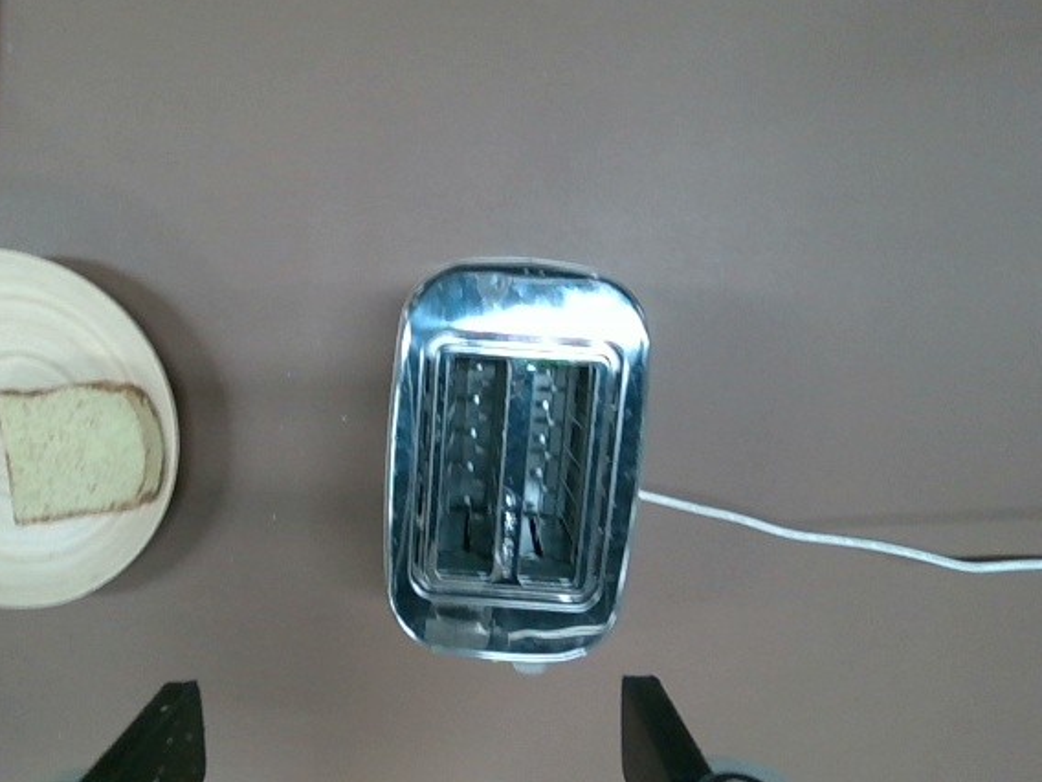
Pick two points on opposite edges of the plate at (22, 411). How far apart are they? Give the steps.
True span: about 30.2 cm
Endpoints: (22, 254), (22, 606)
Apparent span = 606 - 254 = 352 px
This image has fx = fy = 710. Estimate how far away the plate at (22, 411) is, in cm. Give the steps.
Depth = focal length * true span / apparent span = 710 * 30.2 / 352 = 60.9 cm
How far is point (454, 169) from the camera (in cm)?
57.7
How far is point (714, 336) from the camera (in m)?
0.591
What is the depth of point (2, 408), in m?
0.594
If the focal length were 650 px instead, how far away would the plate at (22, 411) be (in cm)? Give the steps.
Depth = focal length * true span / apparent span = 650 * 30.2 / 352 = 55.8 cm
